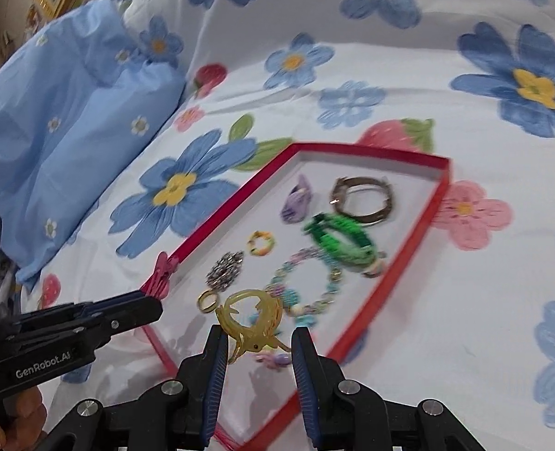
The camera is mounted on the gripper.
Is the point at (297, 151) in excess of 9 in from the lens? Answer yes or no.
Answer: yes
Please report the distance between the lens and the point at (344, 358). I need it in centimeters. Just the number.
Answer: 16.6
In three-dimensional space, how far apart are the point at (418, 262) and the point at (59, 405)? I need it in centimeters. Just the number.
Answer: 35.1
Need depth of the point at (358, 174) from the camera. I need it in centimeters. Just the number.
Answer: 30.8
